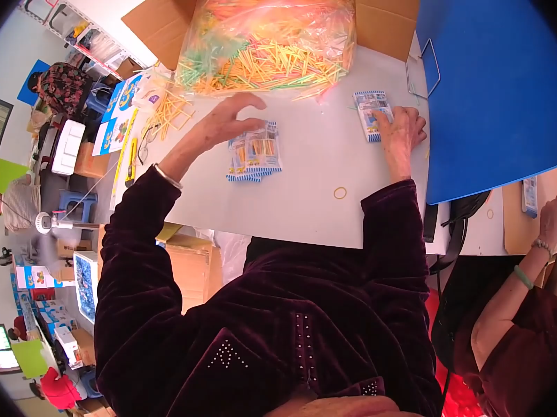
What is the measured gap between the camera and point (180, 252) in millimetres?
565

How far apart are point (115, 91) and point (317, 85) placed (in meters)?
1.314

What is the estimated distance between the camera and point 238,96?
0.308 meters

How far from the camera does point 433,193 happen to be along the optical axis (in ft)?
0.979

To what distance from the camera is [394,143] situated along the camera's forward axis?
287 mm

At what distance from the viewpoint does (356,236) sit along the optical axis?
1.116ft

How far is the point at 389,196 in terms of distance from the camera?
291mm

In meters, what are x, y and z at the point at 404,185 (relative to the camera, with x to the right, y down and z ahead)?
(0.187, -0.033, 0.278)

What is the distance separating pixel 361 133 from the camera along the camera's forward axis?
1.185ft

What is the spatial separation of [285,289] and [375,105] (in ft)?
1.210

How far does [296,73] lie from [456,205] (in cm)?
41.7

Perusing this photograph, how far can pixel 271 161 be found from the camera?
384mm

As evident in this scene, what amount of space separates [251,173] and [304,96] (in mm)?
197

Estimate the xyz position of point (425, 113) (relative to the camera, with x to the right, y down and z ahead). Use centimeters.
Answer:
(31.0, -20.0, 33.9)

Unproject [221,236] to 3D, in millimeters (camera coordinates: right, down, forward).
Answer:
(-306, 154, 1125)

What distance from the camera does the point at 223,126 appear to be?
10.54 inches

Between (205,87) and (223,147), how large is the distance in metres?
0.161
